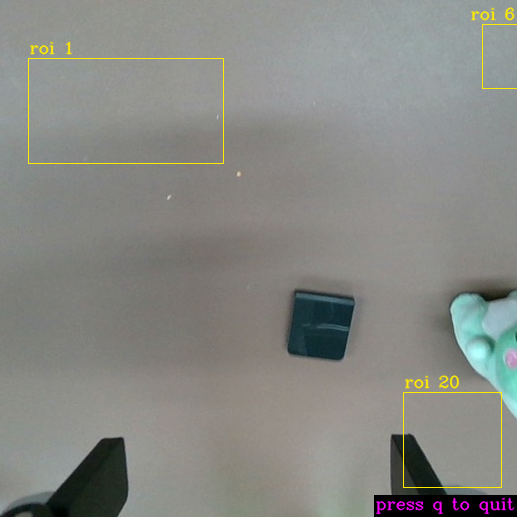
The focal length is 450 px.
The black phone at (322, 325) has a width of 7 cm.
